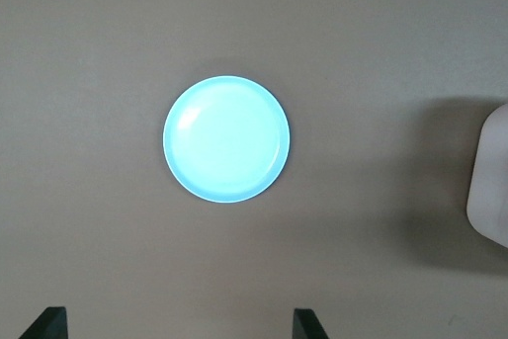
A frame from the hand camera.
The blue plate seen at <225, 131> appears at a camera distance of 570 mm.
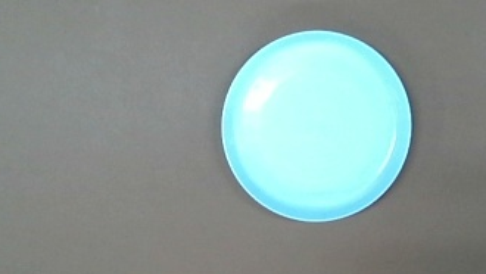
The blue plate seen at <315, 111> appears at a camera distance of 565 mm.
